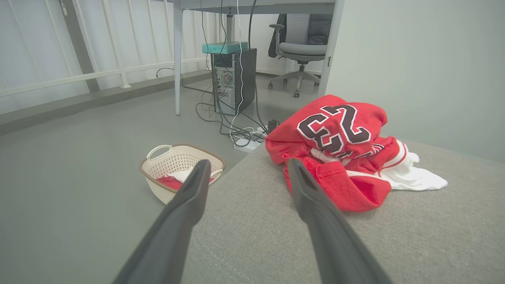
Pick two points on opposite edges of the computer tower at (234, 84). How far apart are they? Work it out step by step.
Actual size ≈ 41.2 cm
Opposite edges: (233, 53), (236, 113)
Size in pixels = sqrt((236 - 233)^2 + (113 - 53)^2) = 60 px
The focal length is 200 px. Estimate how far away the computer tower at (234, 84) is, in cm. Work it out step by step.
Distance from the camera = focal length * actual size / size in pixels = 200 * 41.2 / 60 = 137.3 cm
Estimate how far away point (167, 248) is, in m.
0.060
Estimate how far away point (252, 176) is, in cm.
34.2
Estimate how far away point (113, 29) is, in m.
1.584
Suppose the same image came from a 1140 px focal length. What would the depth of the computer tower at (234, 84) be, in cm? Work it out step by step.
Distance from the camera = focal length * actual size / size in pixels = 1140 * 41.2 / 60 = 782.8 cm
